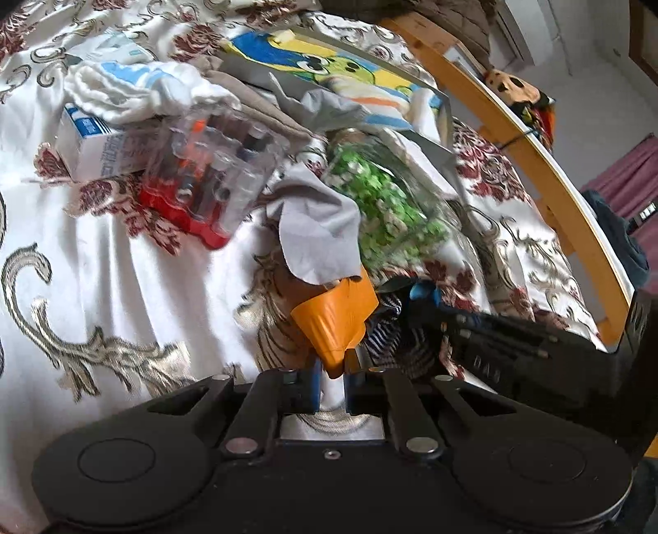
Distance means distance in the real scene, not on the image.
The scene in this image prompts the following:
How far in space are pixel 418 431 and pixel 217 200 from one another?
16.7 centimetres

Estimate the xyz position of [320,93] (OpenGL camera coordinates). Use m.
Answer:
(-0.011, 0.162, -0.226)

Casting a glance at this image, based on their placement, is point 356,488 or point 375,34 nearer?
point 356,488

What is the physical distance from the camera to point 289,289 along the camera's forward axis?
0.666 feet

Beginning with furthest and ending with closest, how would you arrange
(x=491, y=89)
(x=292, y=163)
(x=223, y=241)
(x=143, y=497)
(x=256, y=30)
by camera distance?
1. (x=491, y=89)
2. (x=256, y=30)
3. (x=292, y=163)
4. (x=223, y=241)
5. (x=143, y=497)

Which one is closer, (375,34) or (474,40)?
(375,34)

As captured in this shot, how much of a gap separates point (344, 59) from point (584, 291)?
0.63 metres

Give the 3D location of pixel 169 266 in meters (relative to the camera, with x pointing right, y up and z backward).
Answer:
(-0.094, 0.010, -0.159)

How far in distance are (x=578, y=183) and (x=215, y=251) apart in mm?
3046

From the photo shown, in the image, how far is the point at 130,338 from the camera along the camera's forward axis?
0.12m

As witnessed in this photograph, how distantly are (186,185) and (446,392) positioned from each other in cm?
17.8

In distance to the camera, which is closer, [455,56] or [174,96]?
[174,96]

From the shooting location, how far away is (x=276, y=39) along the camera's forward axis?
0.42 meters

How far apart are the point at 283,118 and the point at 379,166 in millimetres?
98

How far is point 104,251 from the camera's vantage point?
0.412 feet

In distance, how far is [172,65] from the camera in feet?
0.49

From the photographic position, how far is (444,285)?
29.9cm

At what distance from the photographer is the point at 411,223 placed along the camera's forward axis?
0.26 meters

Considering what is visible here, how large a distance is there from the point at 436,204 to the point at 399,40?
59.6 cm

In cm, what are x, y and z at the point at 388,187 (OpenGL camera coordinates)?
(5.0, 8.8, -27.0)

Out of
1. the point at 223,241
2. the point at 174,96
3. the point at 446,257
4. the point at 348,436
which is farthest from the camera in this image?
the point at 446,257

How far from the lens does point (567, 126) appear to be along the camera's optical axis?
1.94 metres

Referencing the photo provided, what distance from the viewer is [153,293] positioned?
0.464 ft
